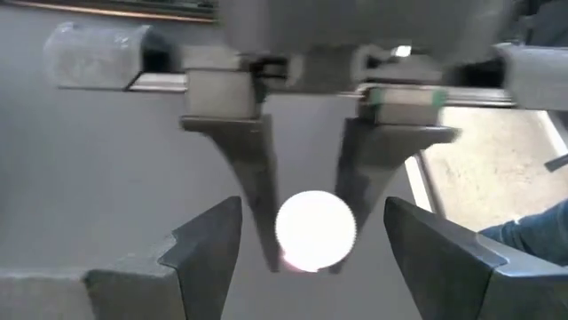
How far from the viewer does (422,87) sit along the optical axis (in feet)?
0.36

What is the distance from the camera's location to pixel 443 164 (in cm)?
147.7

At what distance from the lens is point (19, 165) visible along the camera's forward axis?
0.30 m

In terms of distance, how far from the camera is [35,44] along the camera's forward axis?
36.8 cm

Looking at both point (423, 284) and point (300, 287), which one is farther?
point (300, 287)

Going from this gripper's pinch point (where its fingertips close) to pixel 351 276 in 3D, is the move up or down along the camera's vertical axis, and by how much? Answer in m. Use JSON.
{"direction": "down", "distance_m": 0.102}

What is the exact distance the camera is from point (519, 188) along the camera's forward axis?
4.914 ft

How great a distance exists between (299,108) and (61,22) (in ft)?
1.14

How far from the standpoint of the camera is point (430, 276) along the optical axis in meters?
0.08

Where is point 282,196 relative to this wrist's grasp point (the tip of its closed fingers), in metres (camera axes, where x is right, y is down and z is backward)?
(-0.014, 0.019, -0.224)

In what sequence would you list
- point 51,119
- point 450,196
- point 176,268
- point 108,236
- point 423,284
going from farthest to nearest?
point 450,196 → point 51,119 → point 108,236 → point 423,284 → point 176,268

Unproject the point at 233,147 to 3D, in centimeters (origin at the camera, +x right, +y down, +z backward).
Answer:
(-2.0, -0.6, -11.2)

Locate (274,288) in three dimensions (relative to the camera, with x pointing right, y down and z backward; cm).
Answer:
(-1.2, 12.6, -28.7)

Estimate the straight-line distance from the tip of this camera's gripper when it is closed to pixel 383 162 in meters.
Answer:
0.04

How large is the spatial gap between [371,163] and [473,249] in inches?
2.18

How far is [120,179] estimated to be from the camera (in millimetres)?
309

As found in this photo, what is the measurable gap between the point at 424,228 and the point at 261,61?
0.07 meters

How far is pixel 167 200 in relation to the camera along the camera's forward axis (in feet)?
1.01

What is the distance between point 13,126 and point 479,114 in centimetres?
203.6

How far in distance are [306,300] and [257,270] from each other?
5.7 cm

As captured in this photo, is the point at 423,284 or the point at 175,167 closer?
the point at 423,284

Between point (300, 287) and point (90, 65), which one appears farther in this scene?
point (300, 287)

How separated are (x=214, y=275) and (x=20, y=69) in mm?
431

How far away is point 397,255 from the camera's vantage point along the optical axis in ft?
0.32

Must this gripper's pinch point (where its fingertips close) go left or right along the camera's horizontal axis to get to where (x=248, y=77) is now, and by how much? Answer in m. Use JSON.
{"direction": "left", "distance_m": 0.023}

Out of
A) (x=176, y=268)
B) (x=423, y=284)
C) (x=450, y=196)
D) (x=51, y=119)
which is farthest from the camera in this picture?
(x=450, y=196)

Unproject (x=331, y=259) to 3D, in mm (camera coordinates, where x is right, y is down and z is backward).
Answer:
(16, 34, -102)
